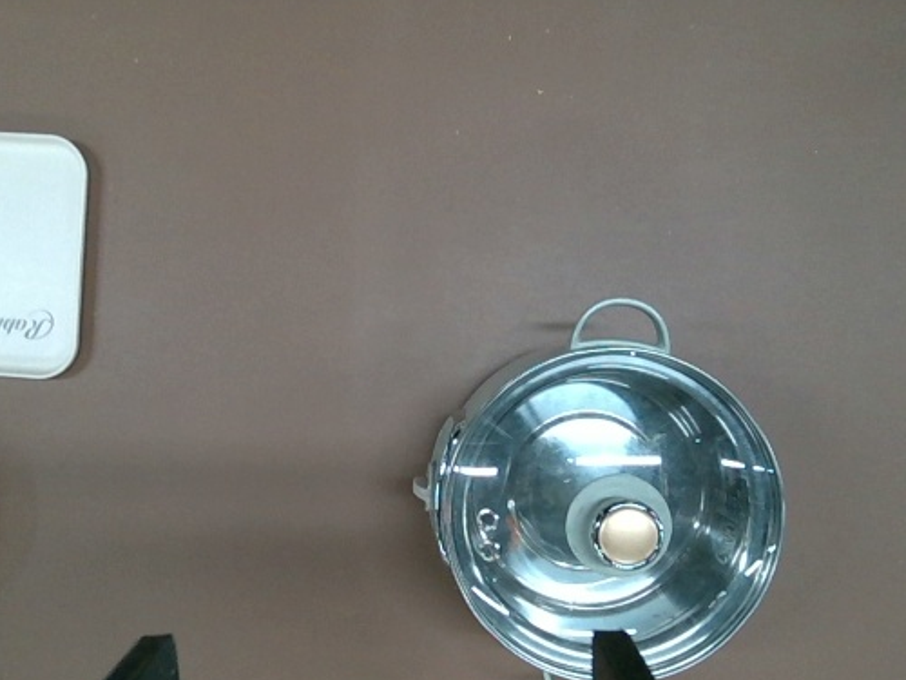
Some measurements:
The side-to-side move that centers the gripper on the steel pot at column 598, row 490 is 12.4 centimeters to the right.
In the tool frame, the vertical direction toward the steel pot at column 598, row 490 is down.
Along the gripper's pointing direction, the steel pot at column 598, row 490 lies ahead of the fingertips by 29.7 centimeters.
